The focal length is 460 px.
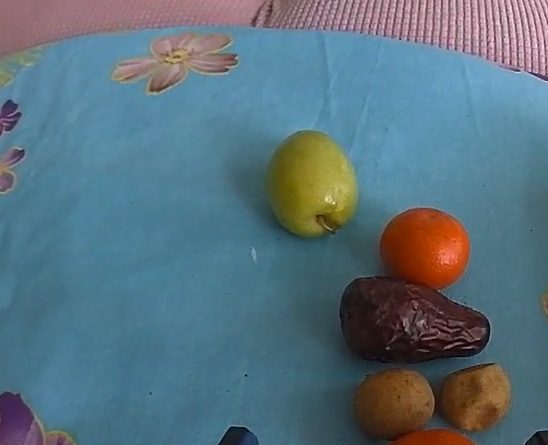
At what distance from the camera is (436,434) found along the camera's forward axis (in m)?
0.118

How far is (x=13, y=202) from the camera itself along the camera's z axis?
0.232 meters

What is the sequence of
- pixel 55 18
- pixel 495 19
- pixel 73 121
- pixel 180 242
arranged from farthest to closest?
pixel 55 18 > pixel 495 19 > pixel 73 121 > pixel 180 242

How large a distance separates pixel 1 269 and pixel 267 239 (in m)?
0.137

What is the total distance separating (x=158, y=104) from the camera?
0.897ft

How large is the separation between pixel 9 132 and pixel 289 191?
0.217 meters

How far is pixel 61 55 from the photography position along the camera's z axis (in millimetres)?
334

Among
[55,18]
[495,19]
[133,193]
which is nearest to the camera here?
[133,193]

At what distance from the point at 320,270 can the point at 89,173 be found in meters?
0.140

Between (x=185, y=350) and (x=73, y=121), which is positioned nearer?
(x=185, y=350)

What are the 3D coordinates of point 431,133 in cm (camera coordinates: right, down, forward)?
(8.4, -5.2, 24.2)

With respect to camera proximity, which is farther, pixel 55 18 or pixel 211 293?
pixel 55 18

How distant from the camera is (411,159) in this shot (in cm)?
22.9

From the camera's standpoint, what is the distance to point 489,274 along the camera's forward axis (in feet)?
0.596

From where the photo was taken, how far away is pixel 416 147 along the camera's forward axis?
0.770 feet

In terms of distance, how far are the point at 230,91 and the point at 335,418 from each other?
0.663ft

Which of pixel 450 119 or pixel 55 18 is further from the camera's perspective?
pixel 55 18

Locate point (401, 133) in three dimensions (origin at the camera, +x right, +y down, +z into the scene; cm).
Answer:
(6.8, -5.0, 24.3)

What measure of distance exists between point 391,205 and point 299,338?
0.080 metres

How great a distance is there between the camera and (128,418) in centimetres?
15.2

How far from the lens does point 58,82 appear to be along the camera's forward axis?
0.307 m

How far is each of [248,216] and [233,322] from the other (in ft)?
0.176

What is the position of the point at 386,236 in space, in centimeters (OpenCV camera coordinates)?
(4.4, 0.5, 17.8)
